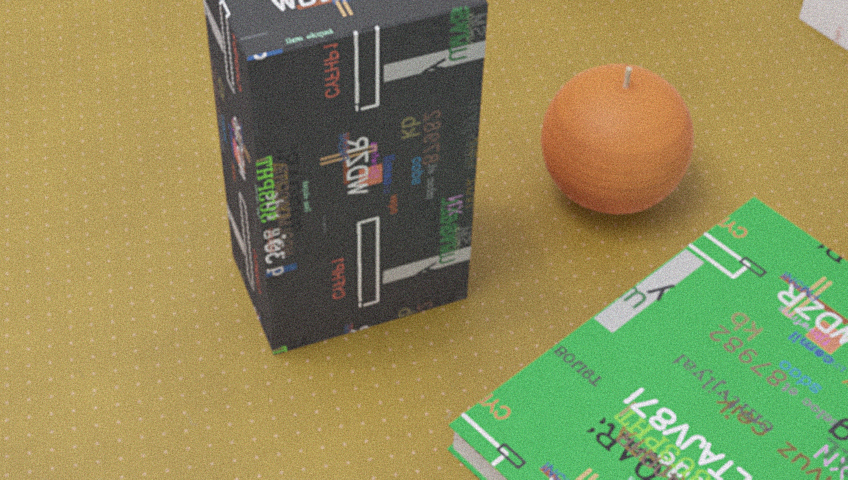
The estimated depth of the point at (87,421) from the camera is 56.5 centimeters.
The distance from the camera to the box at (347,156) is 52.1 centimeters.
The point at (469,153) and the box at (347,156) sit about 5.2 centimeters from each other.
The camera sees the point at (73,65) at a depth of 70.8 centimeters.
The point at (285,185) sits 51.9 centimeters from the camera.
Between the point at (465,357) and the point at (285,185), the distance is 12.0 centimeters.
